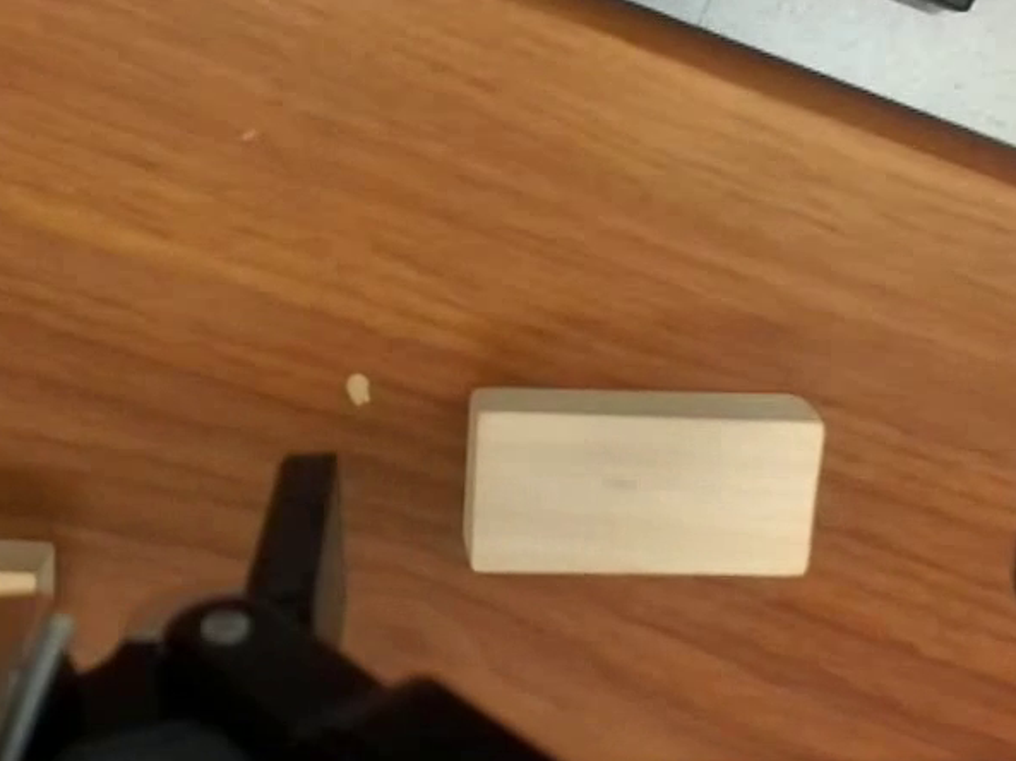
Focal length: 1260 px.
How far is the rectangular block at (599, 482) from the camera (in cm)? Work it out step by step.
True span ≈ 5.7 cm
Edge pixels: (464, 479), (817, 487)
Span in the image = √((817 - 464)² + (487 - 479)²) = 353 px
Distance from the camera = focal length · true span / span in the image = 1260 · 5.7 / 353 = 20.3 cm
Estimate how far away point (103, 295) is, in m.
0.214
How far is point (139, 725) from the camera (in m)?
0.110
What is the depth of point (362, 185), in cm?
21.4
